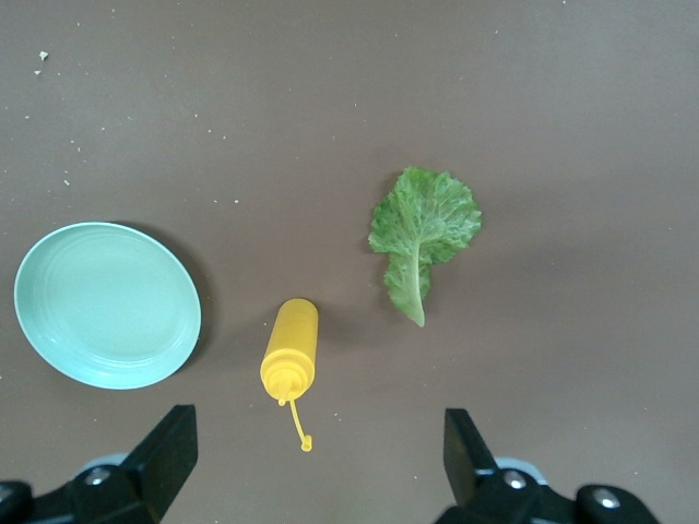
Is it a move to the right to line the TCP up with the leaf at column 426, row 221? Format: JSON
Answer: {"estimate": true}
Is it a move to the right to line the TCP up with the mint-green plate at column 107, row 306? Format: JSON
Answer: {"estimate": false}
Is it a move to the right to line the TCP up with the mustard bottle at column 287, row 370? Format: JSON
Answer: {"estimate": false}
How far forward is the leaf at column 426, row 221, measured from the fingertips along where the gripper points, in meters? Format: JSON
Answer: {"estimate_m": 0.305}
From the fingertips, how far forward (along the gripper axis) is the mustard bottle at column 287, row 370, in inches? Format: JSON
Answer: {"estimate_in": 7.2}
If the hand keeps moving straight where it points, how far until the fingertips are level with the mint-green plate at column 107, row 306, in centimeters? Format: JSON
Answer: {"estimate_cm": 32.0}
